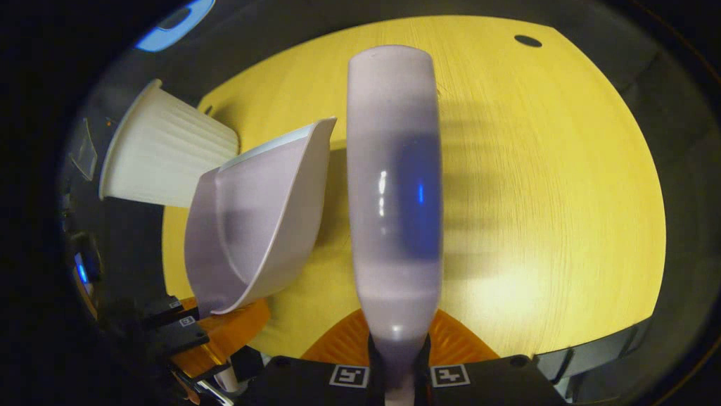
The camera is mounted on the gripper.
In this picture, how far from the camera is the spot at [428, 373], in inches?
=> 2 in
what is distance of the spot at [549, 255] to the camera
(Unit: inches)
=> 6 in
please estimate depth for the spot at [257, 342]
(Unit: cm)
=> 26 cm
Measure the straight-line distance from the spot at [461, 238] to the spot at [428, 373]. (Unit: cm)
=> 16 cm
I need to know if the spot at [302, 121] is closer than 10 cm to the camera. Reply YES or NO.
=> NO
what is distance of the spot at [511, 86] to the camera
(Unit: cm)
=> 19 cm
